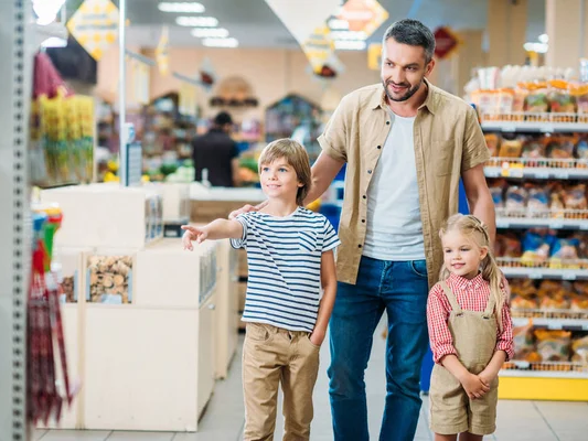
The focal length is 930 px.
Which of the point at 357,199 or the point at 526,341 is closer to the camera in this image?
the point at 357,199

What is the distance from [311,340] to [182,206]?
8.33 ft

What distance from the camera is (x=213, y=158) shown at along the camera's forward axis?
35.8 feet

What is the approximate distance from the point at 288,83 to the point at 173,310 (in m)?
19.7

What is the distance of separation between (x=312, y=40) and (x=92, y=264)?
10180 millimetres

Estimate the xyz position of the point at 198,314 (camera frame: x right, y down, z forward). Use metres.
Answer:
(-0.48, 0.47, 4.68)

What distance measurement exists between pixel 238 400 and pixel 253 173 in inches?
308

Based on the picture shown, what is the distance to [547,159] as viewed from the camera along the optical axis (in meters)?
5.91

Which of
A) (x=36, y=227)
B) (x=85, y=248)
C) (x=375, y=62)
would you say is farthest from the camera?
(x=375, y=62)

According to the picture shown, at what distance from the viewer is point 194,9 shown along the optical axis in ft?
51.2

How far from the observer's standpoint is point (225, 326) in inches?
241

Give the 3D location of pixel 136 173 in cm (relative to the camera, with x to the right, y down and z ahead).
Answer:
(-92, -27, 542)

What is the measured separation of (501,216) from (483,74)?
1.12 m

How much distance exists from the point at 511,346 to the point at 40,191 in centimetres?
261

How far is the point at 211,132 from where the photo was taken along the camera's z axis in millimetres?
11107

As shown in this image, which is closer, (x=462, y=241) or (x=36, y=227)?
(x=36, y=227)

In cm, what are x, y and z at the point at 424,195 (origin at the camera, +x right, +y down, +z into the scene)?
(48, -9, 345)

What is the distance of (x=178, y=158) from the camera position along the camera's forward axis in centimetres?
2269

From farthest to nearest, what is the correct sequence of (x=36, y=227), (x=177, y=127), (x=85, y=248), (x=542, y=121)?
1. (x=177, y=127)
2. (x=542, y=121)
3. (x=85, y=248)
4. (x=36, y=227)

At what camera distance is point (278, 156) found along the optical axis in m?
3.30

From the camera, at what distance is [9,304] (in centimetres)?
218

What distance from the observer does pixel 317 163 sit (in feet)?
12.2

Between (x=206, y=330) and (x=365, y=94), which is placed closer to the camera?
(x=365, y=94)
